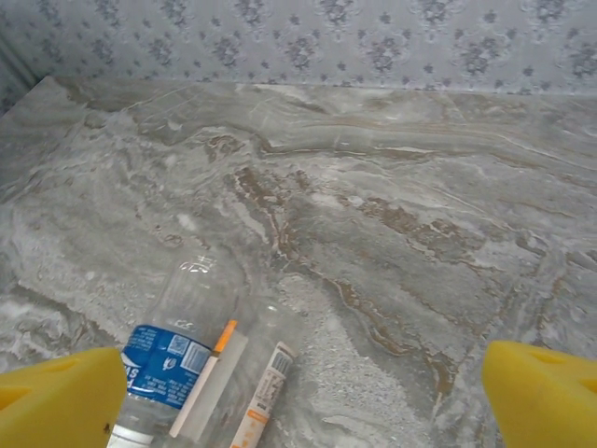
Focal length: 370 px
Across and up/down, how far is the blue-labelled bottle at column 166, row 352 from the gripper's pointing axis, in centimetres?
9.6cm to the left; 12.2cm down
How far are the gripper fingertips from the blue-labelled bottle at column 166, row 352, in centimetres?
20.1cm
